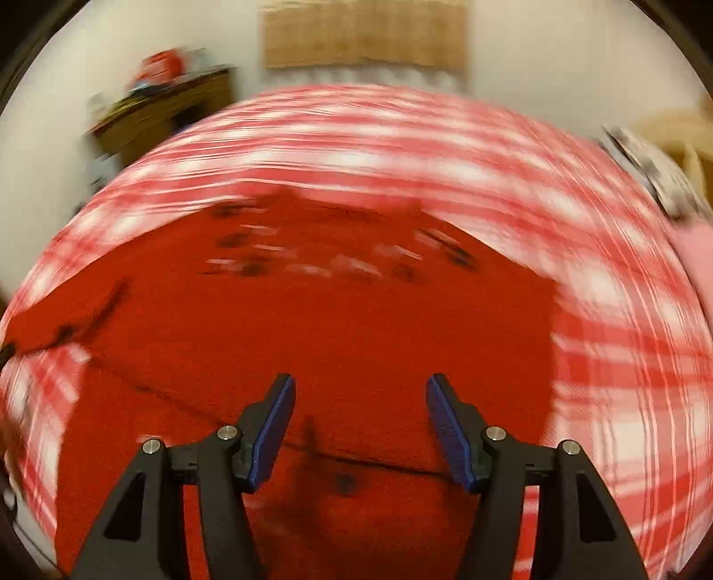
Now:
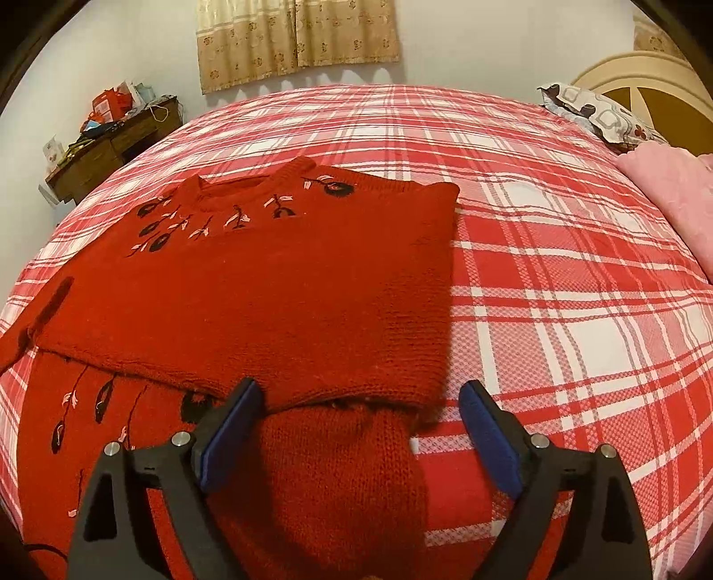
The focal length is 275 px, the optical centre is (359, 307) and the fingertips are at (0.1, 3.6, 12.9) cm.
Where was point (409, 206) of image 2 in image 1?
[525, 296]
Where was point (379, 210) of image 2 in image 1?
[499, 294]
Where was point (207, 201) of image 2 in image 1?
[306, 226]
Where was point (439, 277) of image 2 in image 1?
[548, 383]
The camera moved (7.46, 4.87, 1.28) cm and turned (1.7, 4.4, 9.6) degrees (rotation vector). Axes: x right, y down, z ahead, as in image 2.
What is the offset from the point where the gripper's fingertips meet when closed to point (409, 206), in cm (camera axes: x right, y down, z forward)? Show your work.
Match in image 1: (525, 296)
Lens distortion: too large to triangulate
Depth ≈ 17.8 cm
Right of the camera ≈ 3.5 cm
Down from the camera ≈ -7.0 cm
Offset = (right, down, depth) − fingertips = (3.5, -7.0, 17.8) − (0.1, 3.6, 12.9) = (3.4, -10.6, 4.9) cm
Between the fingers? no
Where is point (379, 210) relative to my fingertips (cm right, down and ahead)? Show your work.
Match in image 1: (499, 294)
Lens distortion: too large to triangulate
Depth ≈ 18.3 cm
Right of the camera ≈ 1.4 cm
Down from the camera ≈ -6.8 cm
Offset = (right, down, depth) − fingertips = (1.4, -6.8, 18.3) − (0.1, 3.6, 12.9) = (1.3, -10.4, 5.4) cm
Between the fingers? no
